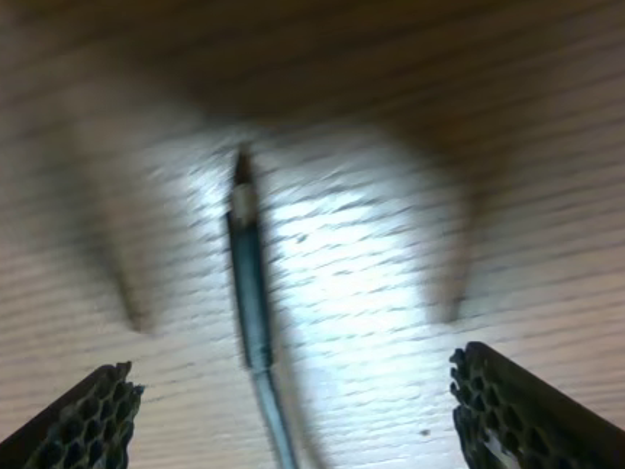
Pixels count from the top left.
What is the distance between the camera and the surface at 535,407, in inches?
Roughly 2.7 in.
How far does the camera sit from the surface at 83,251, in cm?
The depth is 8.9 cm.
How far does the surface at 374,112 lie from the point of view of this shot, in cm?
It's 7.6 cm away.
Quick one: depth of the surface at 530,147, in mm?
Depth: 80 mm.
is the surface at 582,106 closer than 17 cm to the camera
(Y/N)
Y.
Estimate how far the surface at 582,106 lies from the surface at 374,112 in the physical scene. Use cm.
Roughly 3.3 cm in a straight line.
